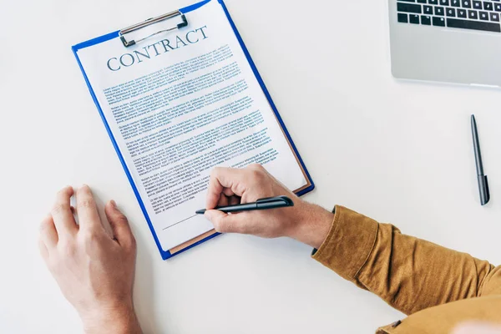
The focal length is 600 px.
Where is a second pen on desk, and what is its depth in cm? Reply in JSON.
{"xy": [480, 166], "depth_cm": 89.1}
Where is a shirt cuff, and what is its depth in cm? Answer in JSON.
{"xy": [347, 243], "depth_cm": 82.0}
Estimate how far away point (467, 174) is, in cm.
90.0
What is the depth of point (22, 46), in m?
0.844
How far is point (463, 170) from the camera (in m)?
0.900
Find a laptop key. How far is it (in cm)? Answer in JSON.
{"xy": [473, 25], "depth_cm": 93.2}
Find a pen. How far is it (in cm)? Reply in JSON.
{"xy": [255, 205], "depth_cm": 75.3}
